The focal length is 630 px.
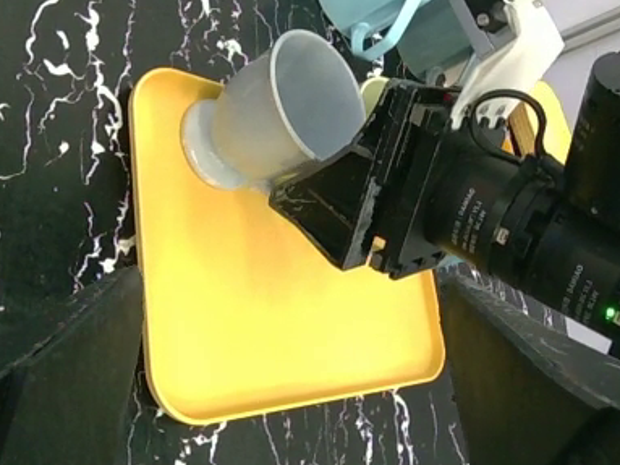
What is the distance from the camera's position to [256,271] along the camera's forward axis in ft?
1.417

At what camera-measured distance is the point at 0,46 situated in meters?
0.332

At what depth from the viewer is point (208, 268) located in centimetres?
40.1

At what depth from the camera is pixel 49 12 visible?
0.359m

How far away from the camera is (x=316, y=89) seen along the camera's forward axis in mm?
401

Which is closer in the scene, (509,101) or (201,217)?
(509,101)

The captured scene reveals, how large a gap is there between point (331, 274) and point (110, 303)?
0.374 m

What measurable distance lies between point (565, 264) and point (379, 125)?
106mm

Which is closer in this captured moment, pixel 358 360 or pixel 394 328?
pixel 358 360

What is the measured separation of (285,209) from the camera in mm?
382

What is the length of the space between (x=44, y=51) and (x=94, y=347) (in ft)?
0.966

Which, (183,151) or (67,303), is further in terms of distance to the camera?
(183,151)

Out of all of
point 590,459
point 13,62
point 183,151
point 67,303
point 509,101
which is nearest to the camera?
point 590,459

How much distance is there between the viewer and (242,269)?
42.2cm

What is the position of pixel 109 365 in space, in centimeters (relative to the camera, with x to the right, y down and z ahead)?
(-3.8, 2.5, 11.9)

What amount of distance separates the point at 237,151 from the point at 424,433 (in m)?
0.302

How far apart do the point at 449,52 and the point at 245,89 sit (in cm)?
35.2

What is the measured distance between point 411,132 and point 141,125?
17.7 centimetres

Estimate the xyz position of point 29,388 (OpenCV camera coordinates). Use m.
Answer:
(-0.037, 0.021, 0.084)

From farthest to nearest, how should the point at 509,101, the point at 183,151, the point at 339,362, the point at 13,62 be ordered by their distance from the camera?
1. the point at 339,362
2. the point at 183,151
3. the point at 13,62
4. the point at 509,101

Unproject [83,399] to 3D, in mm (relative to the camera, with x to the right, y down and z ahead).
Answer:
(-38, 28, 105)

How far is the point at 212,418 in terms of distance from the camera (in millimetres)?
362

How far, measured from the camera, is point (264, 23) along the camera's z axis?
508 millimetres
